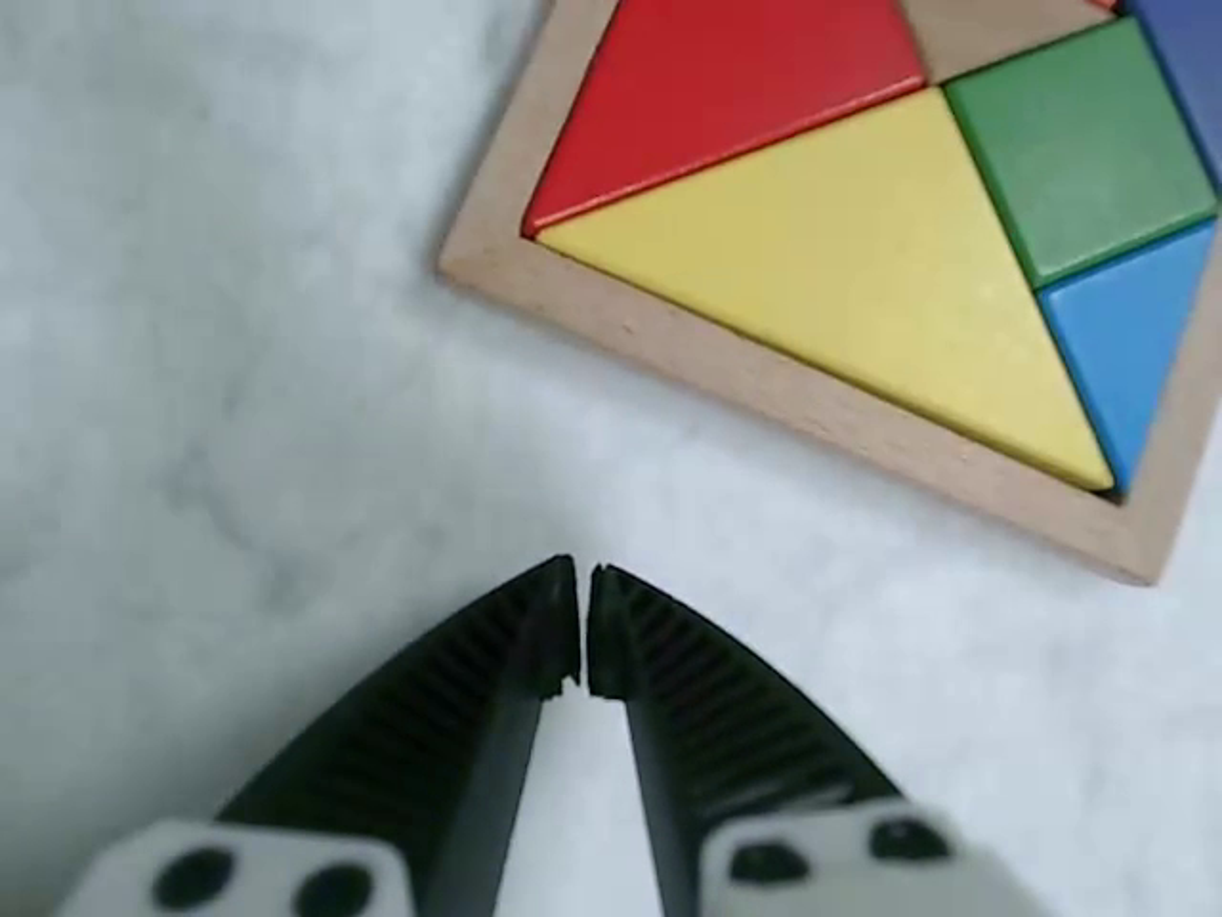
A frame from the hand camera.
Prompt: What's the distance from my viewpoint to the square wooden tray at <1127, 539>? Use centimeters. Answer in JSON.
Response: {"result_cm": 14.1}

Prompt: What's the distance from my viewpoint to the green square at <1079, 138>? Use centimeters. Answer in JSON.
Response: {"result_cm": 14.7}

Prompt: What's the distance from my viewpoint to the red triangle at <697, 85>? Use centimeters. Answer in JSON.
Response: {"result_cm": 14.5}

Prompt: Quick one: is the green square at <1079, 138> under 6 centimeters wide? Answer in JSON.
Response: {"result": true}

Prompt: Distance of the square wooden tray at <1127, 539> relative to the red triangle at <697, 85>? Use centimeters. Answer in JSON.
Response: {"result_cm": 10.2}

